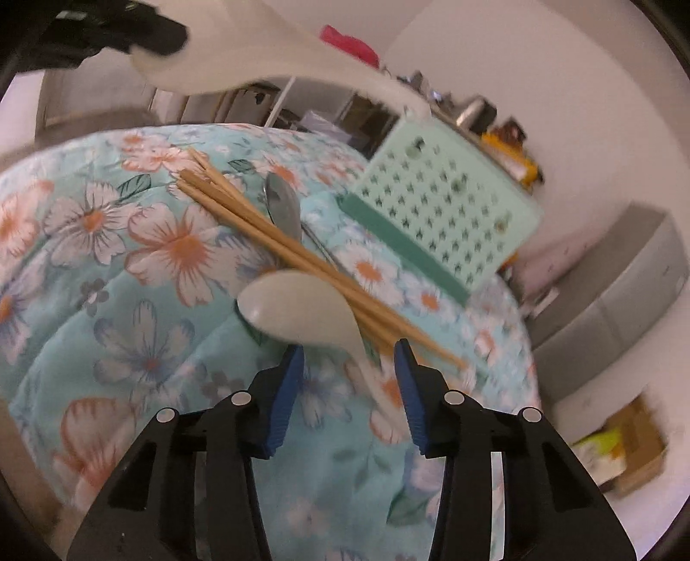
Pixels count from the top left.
camera-to-spot at pixel (x=434, y=135) distance - 23 centimetres
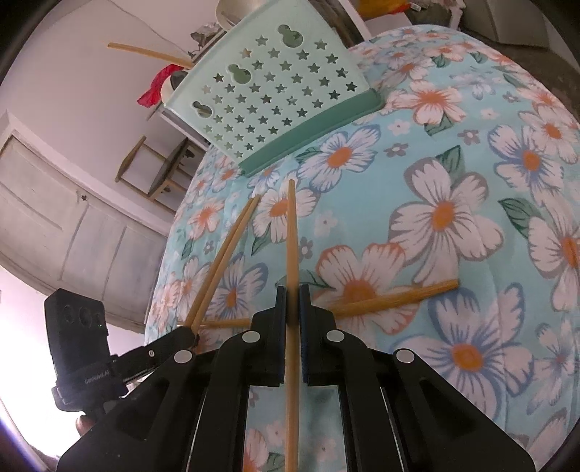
camera-to-spot at pixel (x=267, y=428) distance - 10 centimetres
